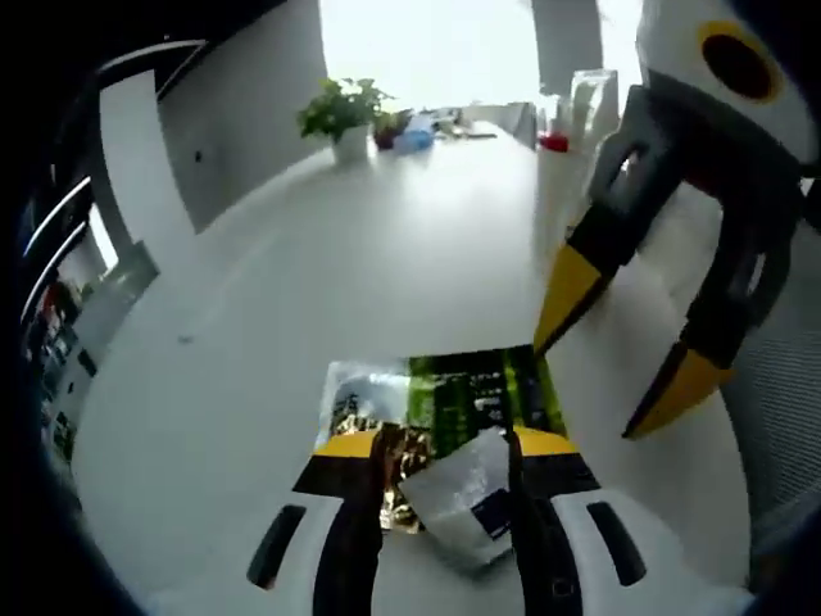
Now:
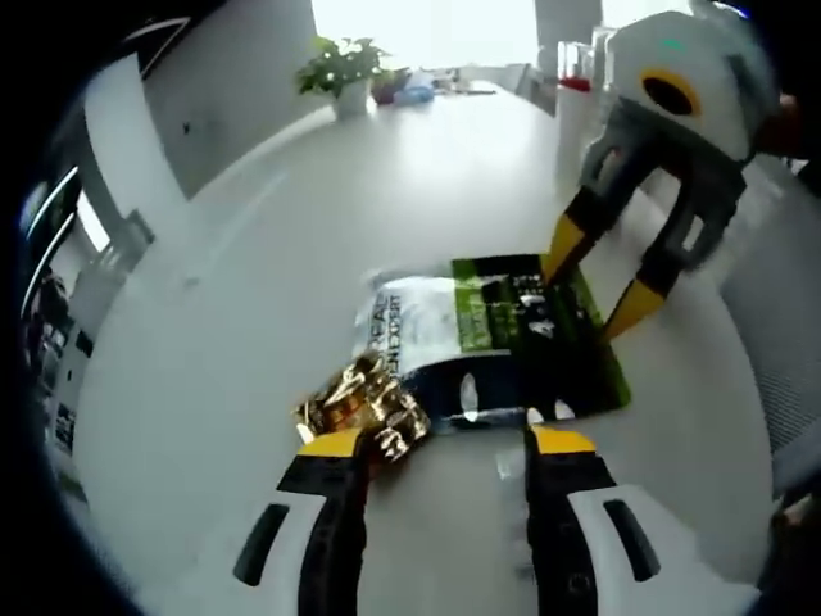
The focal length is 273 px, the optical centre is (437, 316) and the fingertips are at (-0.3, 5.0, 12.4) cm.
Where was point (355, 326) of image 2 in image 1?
[320, 418]
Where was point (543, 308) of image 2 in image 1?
[496, 412]
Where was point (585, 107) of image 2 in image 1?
[562, 167]
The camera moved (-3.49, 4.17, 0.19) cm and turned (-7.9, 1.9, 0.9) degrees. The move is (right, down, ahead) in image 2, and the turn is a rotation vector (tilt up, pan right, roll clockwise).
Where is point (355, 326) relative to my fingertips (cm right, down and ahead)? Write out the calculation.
Same point in image 1: (320, 418)
Lens distortion: too large to triangulate
Depth ~ 17.1 cm
Right of the camera ~ -5.3 cm
Down from the camera ~ 0.7 cm
Offset = (right, down, depth) - fingertips = (-5.3, 0.7, 17.1) - (-0.3, 5.0, 12.4) = (-5.0, -4.3, 4.7) cm
Between the fingers? no
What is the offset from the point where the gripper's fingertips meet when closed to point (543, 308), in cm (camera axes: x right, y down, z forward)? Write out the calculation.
Same point in image 1: (496, 412)
Lens distortion: too large to triangulate
Depth ~ 16.1 cm
Right of the camera ~ 6.6 cm
Down from the camera ~ -0.5 cm
Offset = (right, down, depth) - fingertips = (6.6, -0.5, 16.1) - (-0.3, 5.0, 12.4) = (6.9, -5.5, 3.7) cm
Between the fingers? no
